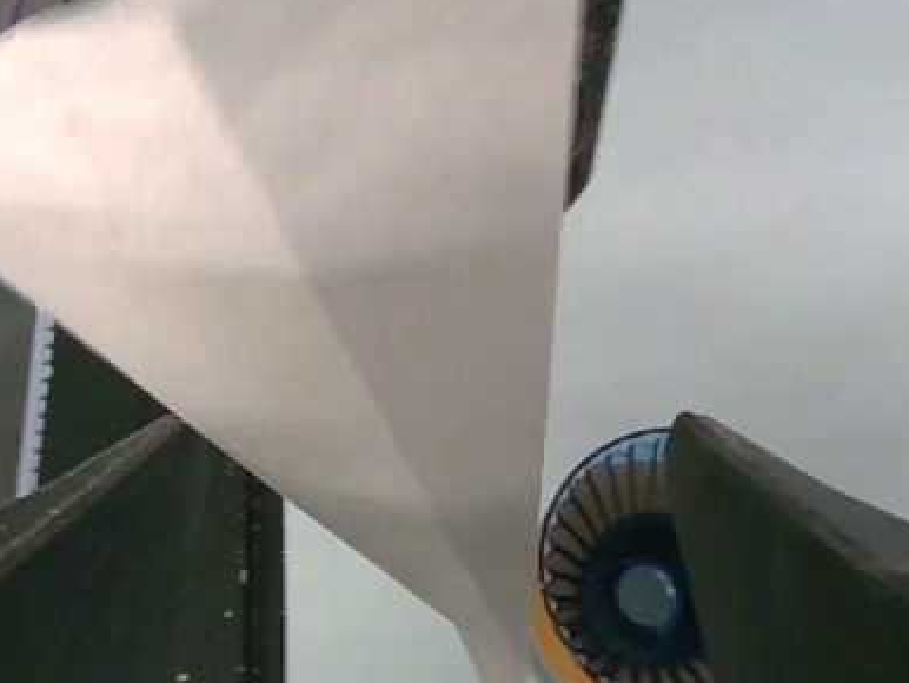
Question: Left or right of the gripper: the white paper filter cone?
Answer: Left

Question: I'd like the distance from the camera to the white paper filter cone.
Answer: Around 0.088 metres

